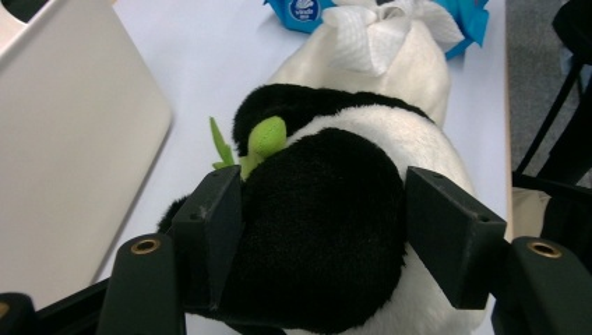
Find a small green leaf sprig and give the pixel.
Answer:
(257,140)

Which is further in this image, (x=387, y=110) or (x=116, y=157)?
(x=116, y=157)

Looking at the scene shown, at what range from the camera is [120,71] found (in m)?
0.22

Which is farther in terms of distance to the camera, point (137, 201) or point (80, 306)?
point (137, 201)

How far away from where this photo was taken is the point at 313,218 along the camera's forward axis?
112 mm

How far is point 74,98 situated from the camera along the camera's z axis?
0.605 feet

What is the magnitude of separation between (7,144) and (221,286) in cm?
15.4

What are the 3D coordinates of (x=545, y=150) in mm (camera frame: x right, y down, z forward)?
(834, -60, 1007)

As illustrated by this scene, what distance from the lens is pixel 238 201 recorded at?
9.3 centimetres

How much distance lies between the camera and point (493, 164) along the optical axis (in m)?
0.26

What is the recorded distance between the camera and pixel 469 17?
0.28 metres

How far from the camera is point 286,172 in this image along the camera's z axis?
117 mm

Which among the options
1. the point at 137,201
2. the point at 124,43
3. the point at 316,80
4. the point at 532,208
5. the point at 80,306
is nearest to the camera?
the point at 80,306

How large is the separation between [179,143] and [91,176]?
3.77 inches

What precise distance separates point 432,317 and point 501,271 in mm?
35

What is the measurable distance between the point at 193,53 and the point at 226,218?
0.33 metres

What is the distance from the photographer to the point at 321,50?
0.16 m

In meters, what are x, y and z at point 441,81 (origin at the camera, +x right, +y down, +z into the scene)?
(0.084, -0.050, 0.175)
